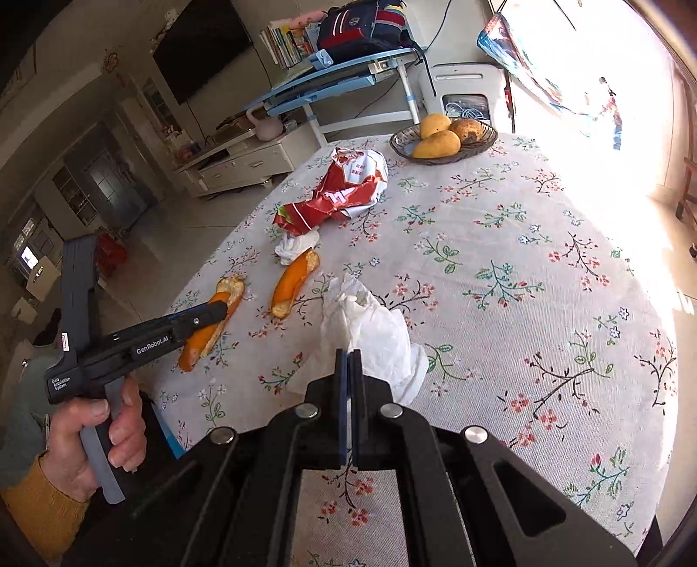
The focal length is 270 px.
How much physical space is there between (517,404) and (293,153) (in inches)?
60.19

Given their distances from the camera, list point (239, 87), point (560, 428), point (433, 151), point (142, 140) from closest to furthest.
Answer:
1. point (560, 428)
2. point (433, 151)
3. point (239, 87)
4. point (142, 140)

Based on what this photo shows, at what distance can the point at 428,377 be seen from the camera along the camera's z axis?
13.8 cm

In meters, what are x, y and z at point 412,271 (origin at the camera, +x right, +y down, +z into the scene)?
(0.047, -0.016, 0.193)

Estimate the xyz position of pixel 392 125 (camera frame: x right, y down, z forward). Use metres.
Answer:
(0.228, -0.866, 1.178)

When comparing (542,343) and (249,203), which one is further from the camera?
(249,203)

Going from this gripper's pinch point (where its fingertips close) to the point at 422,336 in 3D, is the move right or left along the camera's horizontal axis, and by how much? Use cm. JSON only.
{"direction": "right", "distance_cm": 4.3}

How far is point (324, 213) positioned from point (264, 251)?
8.8cm

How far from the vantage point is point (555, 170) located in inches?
8.07

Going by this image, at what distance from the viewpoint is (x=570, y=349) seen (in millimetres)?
110

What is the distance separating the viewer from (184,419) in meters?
0.17

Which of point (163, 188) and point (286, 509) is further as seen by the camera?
point (163, 188)

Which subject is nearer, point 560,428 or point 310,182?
point 560,428

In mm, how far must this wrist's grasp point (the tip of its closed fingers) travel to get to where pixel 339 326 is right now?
21

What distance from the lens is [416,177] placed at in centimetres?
27.6

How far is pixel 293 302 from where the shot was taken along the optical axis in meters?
0.21

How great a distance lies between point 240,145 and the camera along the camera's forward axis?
1.46 m

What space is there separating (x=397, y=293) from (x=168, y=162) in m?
4.04

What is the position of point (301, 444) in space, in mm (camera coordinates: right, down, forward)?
(-13, 42, 65)

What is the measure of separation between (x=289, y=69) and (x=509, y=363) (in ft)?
4.99

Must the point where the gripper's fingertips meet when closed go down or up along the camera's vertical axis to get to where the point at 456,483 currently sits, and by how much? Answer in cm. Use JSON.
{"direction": "down", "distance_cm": 1.7}

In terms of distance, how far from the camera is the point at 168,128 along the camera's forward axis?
1958 millimetres

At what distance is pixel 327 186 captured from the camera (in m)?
0.26

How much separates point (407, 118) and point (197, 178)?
1884mm

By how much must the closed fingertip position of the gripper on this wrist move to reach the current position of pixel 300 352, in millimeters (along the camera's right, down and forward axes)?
(-35, 5, 52)

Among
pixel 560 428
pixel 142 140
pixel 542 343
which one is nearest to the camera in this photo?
pixel 560 428
